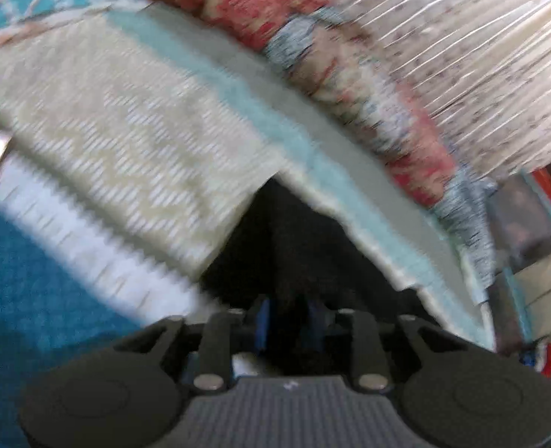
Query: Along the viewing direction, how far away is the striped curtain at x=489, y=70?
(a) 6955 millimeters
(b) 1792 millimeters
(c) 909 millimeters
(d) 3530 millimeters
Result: c
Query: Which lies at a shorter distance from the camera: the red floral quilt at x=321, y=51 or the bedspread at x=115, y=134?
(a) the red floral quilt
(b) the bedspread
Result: b
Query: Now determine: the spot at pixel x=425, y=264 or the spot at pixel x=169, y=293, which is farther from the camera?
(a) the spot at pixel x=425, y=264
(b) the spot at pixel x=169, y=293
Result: a
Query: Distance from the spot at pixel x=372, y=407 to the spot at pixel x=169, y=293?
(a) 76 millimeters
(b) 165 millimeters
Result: b
